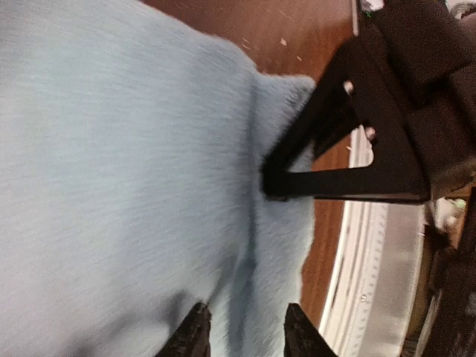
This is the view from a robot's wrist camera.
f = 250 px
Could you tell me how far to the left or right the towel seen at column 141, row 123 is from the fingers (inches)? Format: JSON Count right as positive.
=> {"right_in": -1.7}
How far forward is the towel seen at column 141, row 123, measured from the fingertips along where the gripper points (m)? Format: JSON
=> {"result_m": 0.033}
